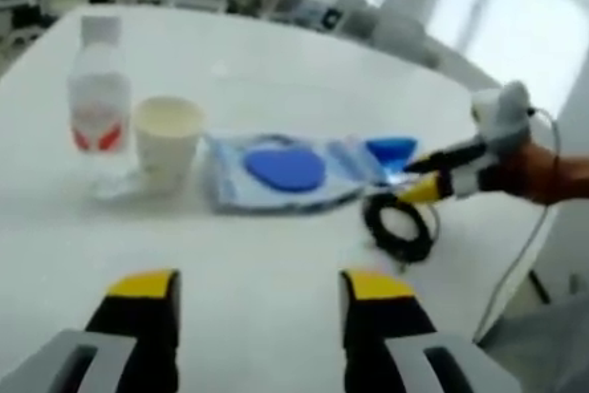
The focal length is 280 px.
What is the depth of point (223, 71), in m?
0.556
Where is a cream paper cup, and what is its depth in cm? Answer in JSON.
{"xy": [167, 122], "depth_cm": 24.6}
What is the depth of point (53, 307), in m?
0.152
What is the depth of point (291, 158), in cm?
36.3
